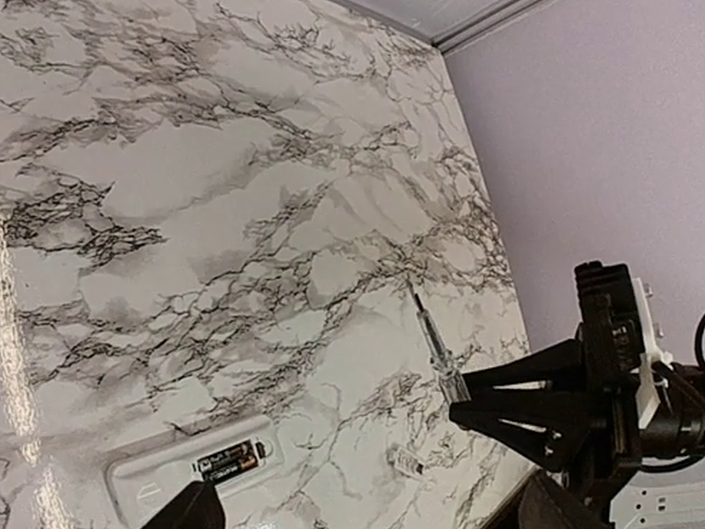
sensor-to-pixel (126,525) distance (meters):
0.260
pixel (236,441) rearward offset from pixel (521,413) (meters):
0.079
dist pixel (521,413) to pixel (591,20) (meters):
0.690
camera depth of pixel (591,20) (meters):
0.646
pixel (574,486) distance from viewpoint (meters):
0.233
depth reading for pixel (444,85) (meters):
0.752
